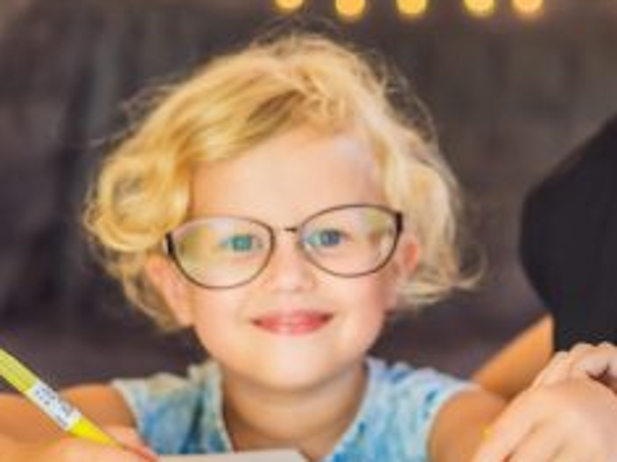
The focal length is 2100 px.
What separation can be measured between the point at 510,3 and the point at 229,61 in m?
0.78

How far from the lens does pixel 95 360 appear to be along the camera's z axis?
2371mm

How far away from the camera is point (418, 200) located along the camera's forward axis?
1.70m

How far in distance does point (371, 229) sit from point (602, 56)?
98 cm

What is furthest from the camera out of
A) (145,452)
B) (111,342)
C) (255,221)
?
(111,342)

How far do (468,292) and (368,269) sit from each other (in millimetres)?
938

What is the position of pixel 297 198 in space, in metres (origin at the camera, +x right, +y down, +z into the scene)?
(-0.01, -0.02, 1.56)

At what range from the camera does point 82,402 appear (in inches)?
62.7

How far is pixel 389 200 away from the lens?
65.2 inches

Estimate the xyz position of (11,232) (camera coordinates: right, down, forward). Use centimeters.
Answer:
(-35, 0, 249)

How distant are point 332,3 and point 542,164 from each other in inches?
12.5

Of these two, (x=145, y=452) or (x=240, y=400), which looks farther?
(x=240, y=400)

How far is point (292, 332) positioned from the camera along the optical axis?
155cm

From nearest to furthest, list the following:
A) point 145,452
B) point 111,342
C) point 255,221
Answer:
1. point 145,452
2. point 255,221
3. point 111,342

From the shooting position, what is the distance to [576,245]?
1.75m

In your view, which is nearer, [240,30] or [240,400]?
[240,400]

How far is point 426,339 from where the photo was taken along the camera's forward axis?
2.45m

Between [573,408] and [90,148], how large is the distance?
1294 mm

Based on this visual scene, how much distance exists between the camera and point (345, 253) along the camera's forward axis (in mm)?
1563

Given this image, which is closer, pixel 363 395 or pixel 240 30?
pixel 363 395

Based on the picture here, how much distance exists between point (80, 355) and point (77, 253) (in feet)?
0.53

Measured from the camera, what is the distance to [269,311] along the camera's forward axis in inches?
60.9

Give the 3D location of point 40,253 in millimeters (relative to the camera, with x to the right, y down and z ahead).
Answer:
(-316, 27, 2525)
